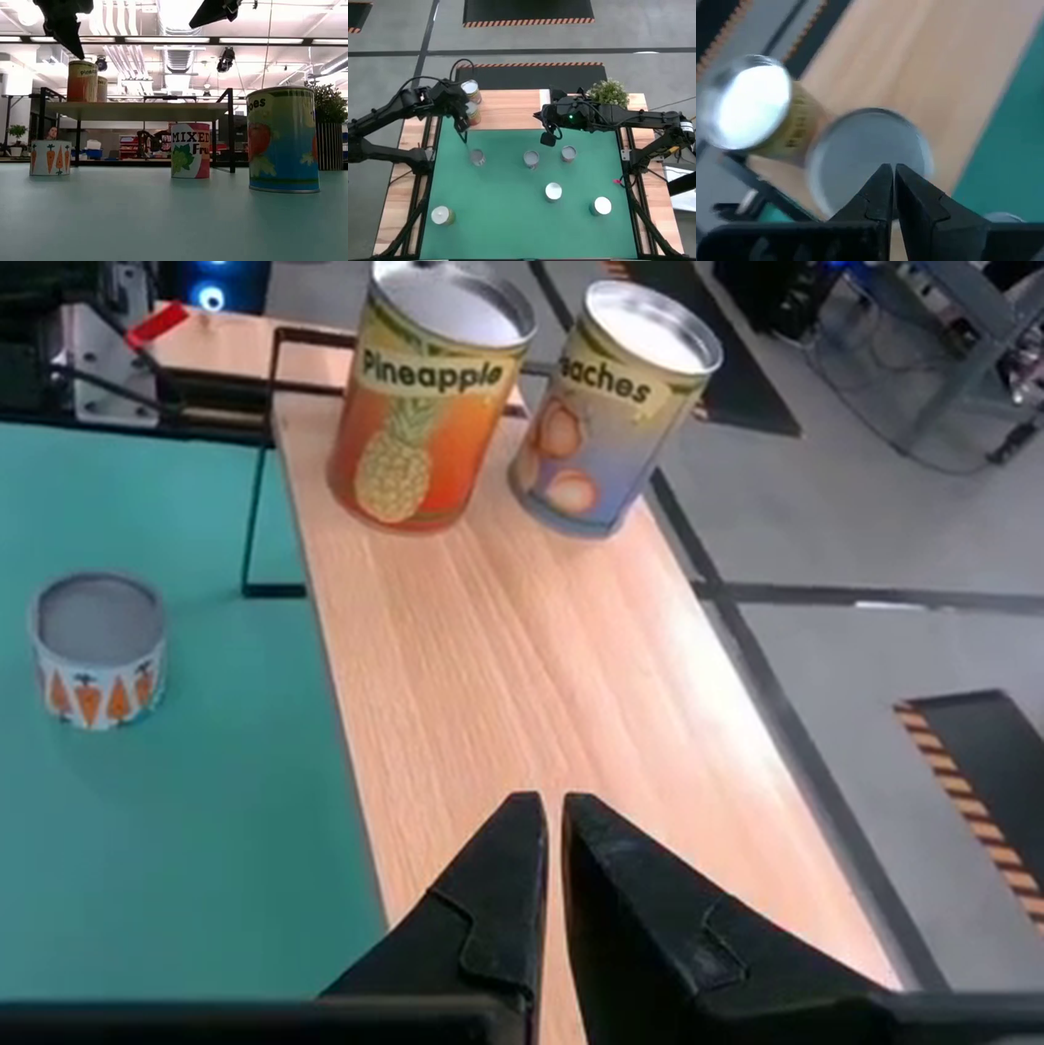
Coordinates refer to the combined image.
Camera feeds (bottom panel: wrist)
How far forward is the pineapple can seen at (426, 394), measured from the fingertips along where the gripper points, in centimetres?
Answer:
Around 23.8 centimetres to go.
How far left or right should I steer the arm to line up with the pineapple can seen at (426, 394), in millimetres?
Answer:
38 millimetres left, approximately.
